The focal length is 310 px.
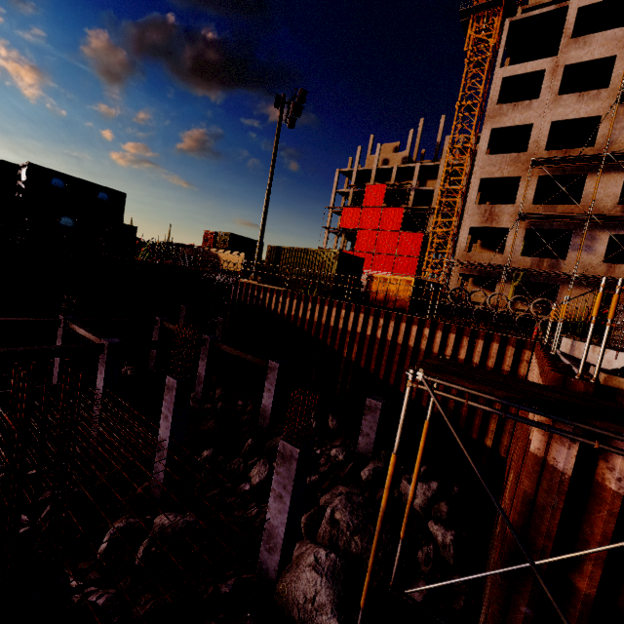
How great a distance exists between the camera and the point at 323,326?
15.7m

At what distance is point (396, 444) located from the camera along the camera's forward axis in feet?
12.2

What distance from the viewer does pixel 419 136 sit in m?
60.8

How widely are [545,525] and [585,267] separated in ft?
81.9

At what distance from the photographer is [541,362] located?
6535mm

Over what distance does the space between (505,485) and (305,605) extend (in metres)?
5.96

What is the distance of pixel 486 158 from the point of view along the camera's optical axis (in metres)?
25.9

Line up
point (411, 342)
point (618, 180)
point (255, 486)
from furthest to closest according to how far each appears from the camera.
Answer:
point (618, 180), point (411, 342), point (255, 486)

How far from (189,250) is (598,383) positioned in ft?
144

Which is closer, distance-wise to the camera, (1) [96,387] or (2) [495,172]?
(1) [96,387]

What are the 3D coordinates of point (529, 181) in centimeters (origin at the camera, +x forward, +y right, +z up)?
(2411, 1684, 1006)

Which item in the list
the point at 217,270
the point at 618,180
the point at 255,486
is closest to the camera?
the point at 255,486

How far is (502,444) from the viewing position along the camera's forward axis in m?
11.3

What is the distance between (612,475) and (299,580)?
6.74 metres

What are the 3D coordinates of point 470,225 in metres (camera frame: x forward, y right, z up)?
(26.39, 13.40, 7.30)

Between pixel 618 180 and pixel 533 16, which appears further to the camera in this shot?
pixel 533 16

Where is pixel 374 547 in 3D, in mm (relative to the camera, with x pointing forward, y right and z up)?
(3809, 768, -2874)

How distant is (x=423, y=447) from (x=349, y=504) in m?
5.39

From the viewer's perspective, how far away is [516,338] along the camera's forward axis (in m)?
11.1

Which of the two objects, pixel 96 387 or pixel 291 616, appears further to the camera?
pixel 96 387

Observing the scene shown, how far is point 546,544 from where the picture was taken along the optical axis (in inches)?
165

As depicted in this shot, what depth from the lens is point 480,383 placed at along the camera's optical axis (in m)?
3.50

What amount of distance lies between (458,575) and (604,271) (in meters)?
23.7
